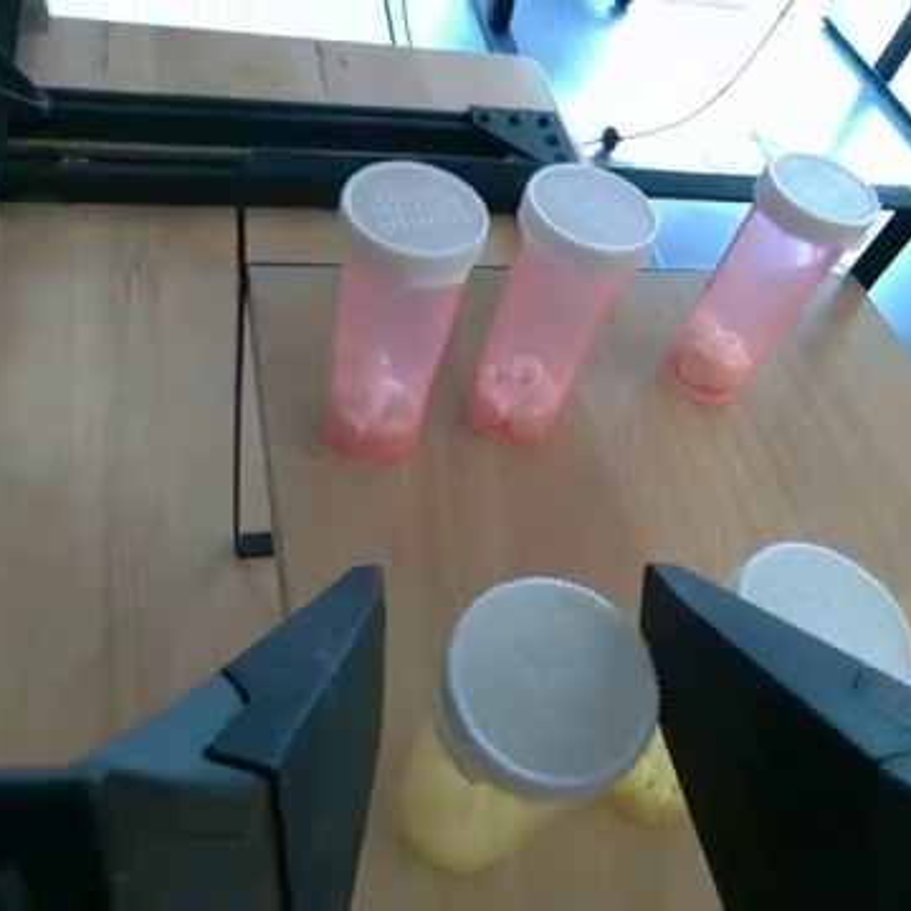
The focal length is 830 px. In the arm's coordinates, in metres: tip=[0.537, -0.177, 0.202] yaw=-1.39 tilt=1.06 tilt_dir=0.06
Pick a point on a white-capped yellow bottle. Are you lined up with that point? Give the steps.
White-capped yellow bottle: pixel (545, 697)
Spot straight below the gripper: (529, 597)
Error right in the image ≈ -0.002 m
Error up in the image ≈ -0.018 m
Image right, in the arm's axes = (cos(yaw), sin(yaw)) = (cos(-1.39), sin(-1.39)) = (0.180, -0.984)
Image up, in the arm's axes = (-sin(yaw), cos(yaw)) = (0.984, 0.180)
Move = error right · image right + error up · image up = -0.002 · (0.180, -0.984) + (-0.018) · (0.984, 0.180) = (-0.018, -0.001) m
New position = tip + move = (0.537, -0.177) + (-0.018, -0.001) = (0.519, -0.178) m
Length of the move = √((-0.018)² + (-0.001)²) = 0.018 m
Lined up (within 0.02 m)? 0.018 < 0.02, so yes
